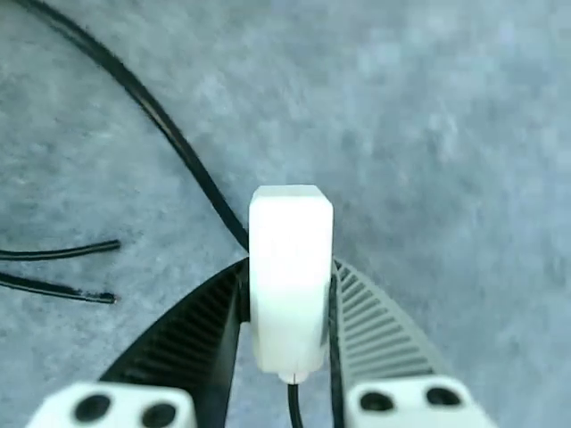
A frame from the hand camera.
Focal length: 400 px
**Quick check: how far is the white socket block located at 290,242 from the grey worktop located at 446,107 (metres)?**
0.066

